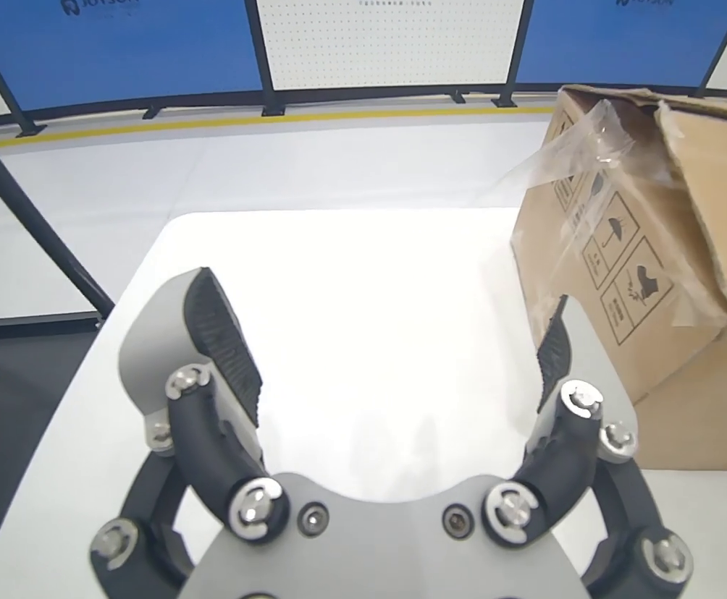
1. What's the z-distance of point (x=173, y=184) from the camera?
It's 151.8 centimetres away.
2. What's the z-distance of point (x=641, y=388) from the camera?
It's 16.1 centimetres away.
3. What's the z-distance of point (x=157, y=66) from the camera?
It's 176.4 centimetres away.
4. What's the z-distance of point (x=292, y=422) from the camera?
It's 25.8 centimetres away.
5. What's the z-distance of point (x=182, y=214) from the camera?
It's 138.4 centimetres away.
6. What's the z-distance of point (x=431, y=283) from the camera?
It's 34.0 centimetres away.
